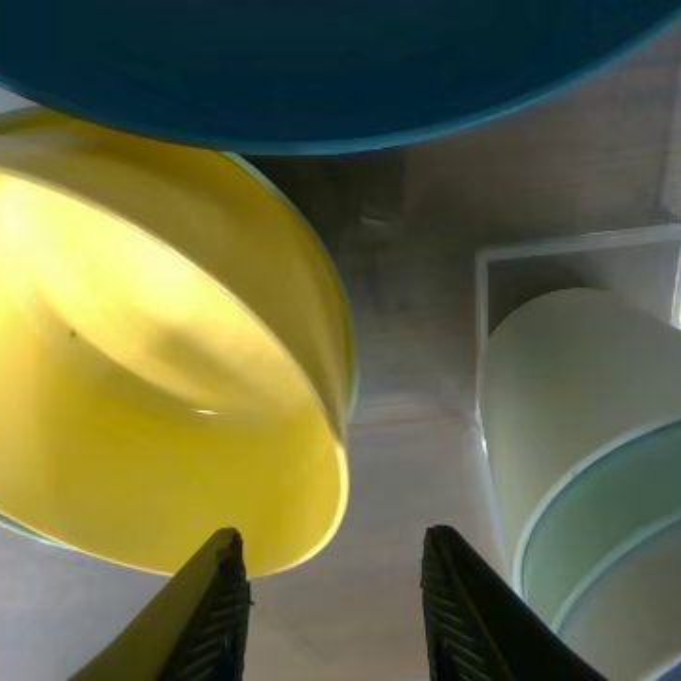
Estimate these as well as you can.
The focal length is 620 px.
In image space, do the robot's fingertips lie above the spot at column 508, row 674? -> yes
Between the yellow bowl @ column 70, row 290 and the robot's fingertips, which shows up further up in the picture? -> the yellow bowl @ column 70, row 290
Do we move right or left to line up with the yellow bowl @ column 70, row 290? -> left
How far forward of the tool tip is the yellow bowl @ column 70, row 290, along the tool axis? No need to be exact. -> 9 cm
